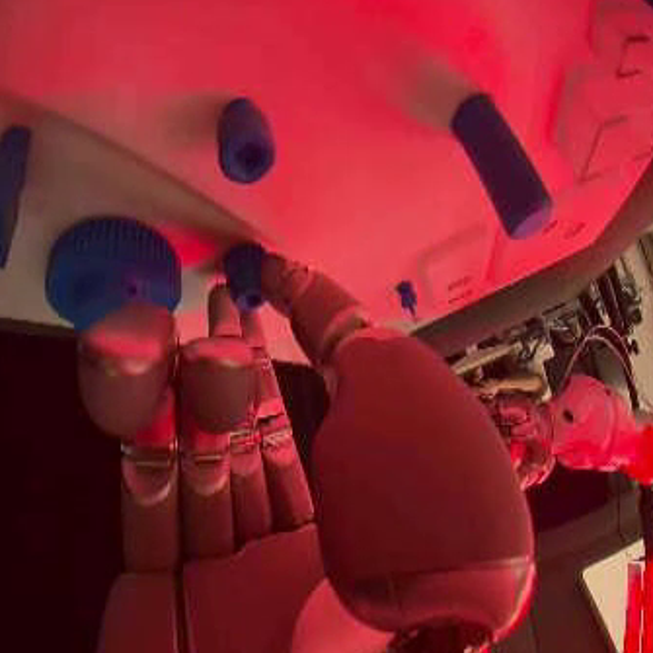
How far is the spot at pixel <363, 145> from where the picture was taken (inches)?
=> ~3.2 inches
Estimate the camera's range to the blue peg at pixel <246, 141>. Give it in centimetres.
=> ~5.0 centimetres
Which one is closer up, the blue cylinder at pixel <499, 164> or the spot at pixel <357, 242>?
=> The blue cylinder at pixel <499, 164>
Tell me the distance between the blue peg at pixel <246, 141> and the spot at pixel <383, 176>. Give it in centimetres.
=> ~6.1 centimetres
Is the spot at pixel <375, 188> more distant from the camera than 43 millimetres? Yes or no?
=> Yes
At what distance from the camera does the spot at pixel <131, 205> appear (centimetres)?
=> ~7.2 centimetres
